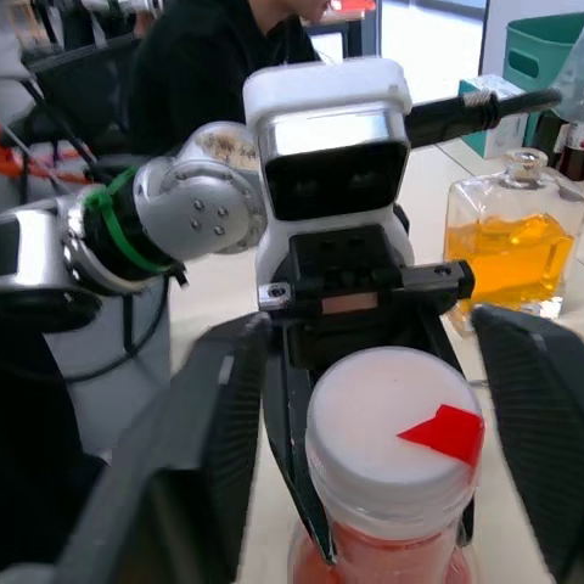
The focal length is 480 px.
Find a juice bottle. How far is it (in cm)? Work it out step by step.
Pixel: (394, 493)
Opposite edges: (309, 464), (474, 469)
Size in pixels = sqrt((474 - 309)^2 + (469 - 464)^2) = 165 px
Actual size ≈ 3.0 cm
Depth = focal length * actual size / size in pixels = 480 * 3.0 / 165 = 8.7 cm
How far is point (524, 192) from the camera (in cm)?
34.1
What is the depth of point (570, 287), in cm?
43.2
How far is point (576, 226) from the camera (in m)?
0.347
